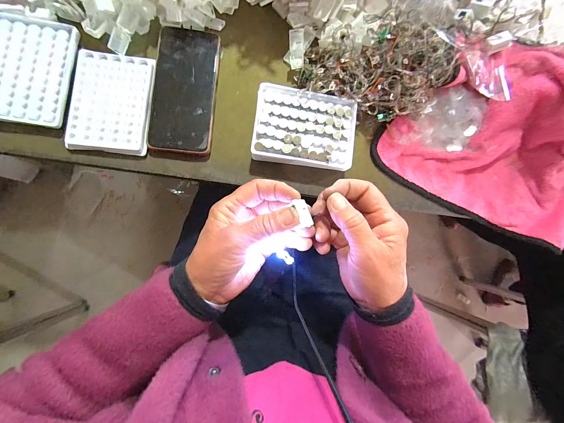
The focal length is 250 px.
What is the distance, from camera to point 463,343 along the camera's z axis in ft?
3.736

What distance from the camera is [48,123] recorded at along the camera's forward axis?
301 mm

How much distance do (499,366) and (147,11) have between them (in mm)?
1022

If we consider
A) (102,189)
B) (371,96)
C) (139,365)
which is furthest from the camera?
(102,189)

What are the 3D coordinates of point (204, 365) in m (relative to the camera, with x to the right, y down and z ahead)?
(-0.075, 0.149, 0.246)

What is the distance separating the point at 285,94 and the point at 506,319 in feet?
4.452

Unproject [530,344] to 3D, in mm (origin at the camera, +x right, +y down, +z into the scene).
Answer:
(646, 347, 662)

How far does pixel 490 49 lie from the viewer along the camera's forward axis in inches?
13.12

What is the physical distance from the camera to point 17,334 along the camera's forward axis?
740mm

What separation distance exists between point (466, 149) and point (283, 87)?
27.4cm

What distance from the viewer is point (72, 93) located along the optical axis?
306 mm

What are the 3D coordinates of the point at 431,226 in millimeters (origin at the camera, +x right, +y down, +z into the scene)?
(665, 68, 1132)

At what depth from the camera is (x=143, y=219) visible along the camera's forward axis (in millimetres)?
1005

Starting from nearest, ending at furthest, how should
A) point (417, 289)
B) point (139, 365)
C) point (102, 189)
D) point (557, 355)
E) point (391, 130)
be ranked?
1. point (139, 365)
2. point (391, 130)
3. point (557, 355)
4. point (102, 189)
5. point (417, 289)

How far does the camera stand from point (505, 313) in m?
1.085

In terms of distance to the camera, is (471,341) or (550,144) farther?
(471,341)

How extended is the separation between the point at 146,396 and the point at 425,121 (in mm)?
447

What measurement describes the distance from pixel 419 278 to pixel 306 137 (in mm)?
1056

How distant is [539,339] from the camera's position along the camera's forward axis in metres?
0.626

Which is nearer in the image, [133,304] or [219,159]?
[133,304]

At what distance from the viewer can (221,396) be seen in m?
0.216

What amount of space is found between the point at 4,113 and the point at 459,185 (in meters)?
0.593

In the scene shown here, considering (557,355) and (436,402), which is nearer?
(436,402)
